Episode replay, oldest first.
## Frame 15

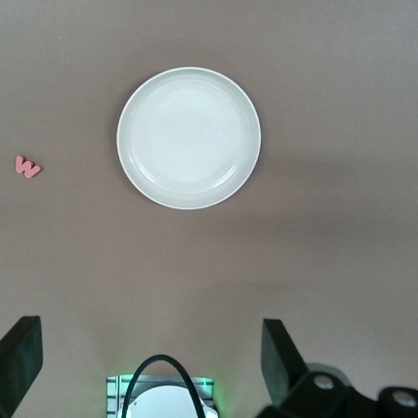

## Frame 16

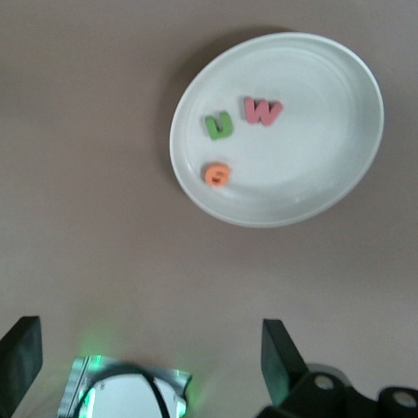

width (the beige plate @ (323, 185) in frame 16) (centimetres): 19.6
